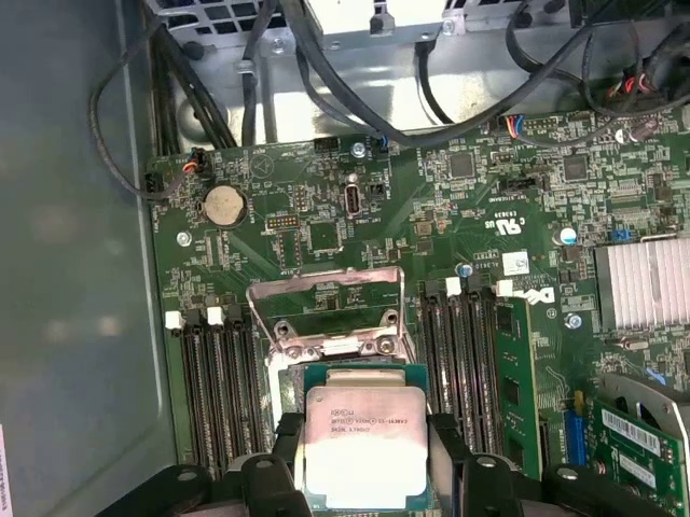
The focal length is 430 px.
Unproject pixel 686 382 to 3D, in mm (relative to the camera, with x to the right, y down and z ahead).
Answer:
(178, 62, 219)

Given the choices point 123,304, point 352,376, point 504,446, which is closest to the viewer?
point 352,376

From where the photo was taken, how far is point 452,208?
0.721 ft

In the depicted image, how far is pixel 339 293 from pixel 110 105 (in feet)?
0.460

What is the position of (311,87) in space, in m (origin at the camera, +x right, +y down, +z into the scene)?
(-0.012, -0.068, 0.165)

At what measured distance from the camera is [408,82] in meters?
0.233

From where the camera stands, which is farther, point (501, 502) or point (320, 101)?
point (320, 101)

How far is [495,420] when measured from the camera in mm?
215

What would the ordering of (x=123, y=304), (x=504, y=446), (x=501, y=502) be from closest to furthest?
1. (x=501, y=502)
2. (x=123, y=304)
3. (x=504, y=446)

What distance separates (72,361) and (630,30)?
11.44 inches

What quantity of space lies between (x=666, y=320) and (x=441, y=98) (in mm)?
160

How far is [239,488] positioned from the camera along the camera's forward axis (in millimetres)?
105

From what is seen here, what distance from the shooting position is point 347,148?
221 millimetres

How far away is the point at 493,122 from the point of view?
220 millimetres

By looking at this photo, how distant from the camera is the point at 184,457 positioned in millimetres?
221

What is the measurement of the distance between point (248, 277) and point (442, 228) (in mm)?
103

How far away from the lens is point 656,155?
0.715 ft

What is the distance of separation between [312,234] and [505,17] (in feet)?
0.525

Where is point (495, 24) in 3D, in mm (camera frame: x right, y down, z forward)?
(84, -132, 233)

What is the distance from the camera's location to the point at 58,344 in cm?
14.7

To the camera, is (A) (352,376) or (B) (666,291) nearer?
(A) (352,376)

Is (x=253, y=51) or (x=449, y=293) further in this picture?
(x=253, y=51)

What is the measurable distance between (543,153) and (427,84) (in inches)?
2.75
